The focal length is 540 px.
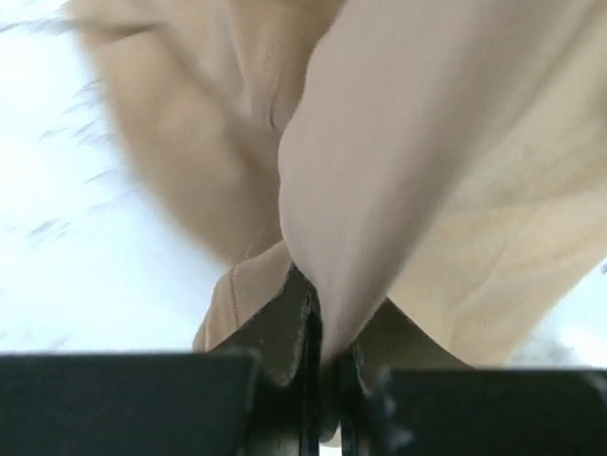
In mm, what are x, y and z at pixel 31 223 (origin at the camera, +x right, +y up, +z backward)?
(-130, 2, -265)

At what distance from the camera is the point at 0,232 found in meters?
0.271

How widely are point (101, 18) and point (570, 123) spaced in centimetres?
19.1

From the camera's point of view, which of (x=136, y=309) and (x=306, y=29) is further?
(x=136, y=309)

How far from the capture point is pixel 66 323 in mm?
269

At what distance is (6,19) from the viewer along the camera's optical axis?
0.251 metres

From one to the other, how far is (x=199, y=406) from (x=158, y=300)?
0.749ft

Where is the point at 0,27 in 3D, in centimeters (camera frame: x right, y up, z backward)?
(-14.2, 9.4, -25.2)

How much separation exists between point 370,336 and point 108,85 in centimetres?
19.0

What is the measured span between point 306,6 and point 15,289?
20.4 centimetres

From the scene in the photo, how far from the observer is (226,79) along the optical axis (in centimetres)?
19.6

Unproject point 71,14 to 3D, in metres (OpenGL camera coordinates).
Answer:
(-0.105, 0.097, -0.240)

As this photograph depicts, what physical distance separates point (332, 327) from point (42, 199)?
21.6 cm

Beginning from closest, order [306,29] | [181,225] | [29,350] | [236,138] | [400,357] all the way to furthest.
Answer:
1. [400,357]
2. [306,29]
3. [236,138]
4. [181,225]
5. [29,350]

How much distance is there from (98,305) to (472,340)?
0.172 meters

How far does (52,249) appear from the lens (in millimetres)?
264

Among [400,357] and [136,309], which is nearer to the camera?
[400,357]

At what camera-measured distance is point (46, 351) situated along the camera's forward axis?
273mm

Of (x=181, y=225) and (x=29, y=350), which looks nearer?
(x=181, y=225)

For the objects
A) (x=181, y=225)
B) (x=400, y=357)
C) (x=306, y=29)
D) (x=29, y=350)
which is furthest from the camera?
(x=29, y=350)

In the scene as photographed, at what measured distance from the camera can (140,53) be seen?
0.218m

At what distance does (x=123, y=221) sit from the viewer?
0.251 meters

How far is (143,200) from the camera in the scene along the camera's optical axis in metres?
0.246
